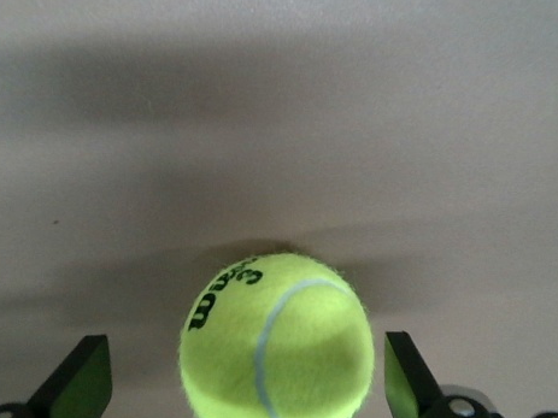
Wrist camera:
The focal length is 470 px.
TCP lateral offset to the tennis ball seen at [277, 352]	1.0 cm right
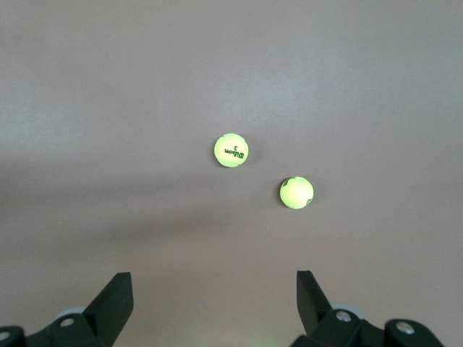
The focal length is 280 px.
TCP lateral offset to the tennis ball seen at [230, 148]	0.9 cm right
